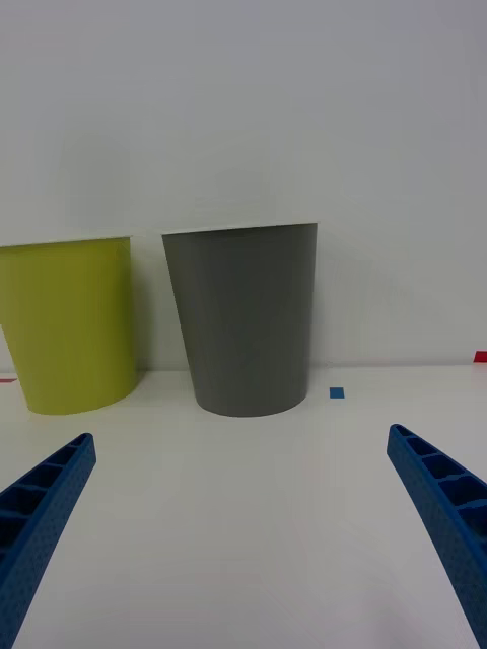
Question: Of the spot at (237, 285) and the spot at (338, 48), which has the smaller depth?
Answer: the spot at (237, 285)

Question: Of the spot at (142, 163) and the spot at (137, 449), which has the smaller depth?
Answer: the spot at (137, 449)

Question: Can you tell how far the spot at (459, 112) is from the camera? No need to be exact. Say it as you would aloud.
Answer: fifty-three centimetres

Question: how far away is the spot at (427, 155) from the camera in this shot
No need to be exact. Say it as you would aloud.
Answer: fifty-five centimetres

Question: Is the spot at (35, 120) nearer than 30 centimetres to the camera or not? Return a boolean.
Answer: false

Question: Report the point-to-point distance between the spot at (137, 449) and the spot at (427, 155). No need to be exact. Say it as you would aloud.
Answer: fifty-four centimetres

Question: Roughly how far is the spot at (459, 112) from the spot at (237, 285) in the actual scene? No need to be exact. Say it as you would aloud.
Answer: forty centimetres

Question: What's the 3D distance the spot at (338, 48) to the spot at (35, 120)? No need to be exact. Say it as you would aloud.
Answer: forty-six centimetres

